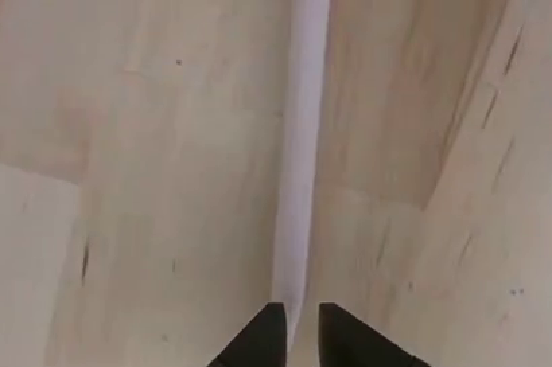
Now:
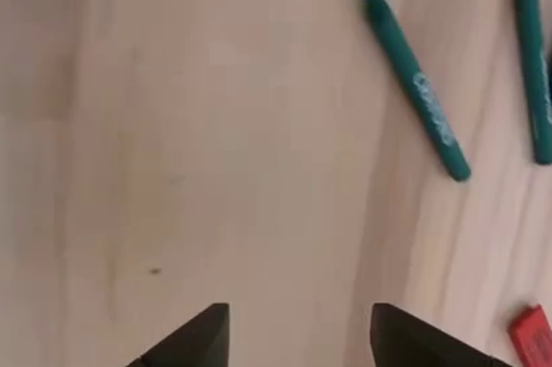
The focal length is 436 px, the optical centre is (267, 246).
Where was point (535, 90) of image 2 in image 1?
out of view
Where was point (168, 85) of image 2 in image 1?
[543, 176]
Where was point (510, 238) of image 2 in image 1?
out of view
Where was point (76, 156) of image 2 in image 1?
[425, 239]
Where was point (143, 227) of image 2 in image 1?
[473, 331]
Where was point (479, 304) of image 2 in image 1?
out of view
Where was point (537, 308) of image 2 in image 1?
out of view
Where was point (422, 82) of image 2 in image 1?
out of view
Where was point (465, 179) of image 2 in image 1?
out of view
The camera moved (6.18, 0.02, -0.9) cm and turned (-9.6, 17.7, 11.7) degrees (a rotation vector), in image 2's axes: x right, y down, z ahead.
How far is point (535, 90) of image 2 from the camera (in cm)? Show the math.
Same point in image 1: out of view, so can't triangulate
Depth ≈ 19.0 cm
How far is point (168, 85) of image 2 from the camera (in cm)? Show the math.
Same point in image 1: (543, 176)
Lens distortion: small
With the camera's turn undone = (543, 176) rotated by (9.6, -17.7, -11.7) degrees = (365, 74)
Parallax in x = 365 - 168 = 197 px
Pixels from centre = 365 - 267 = 98 px
Depth = (focal length × move right - pixels from centre × move ahead) / parallax = (436 × 6.18 - 98 × (-0.9)) / 197 = (2694.48 - (-88.2)) / 197 = 2782.68 / 197 = 14.1 cm
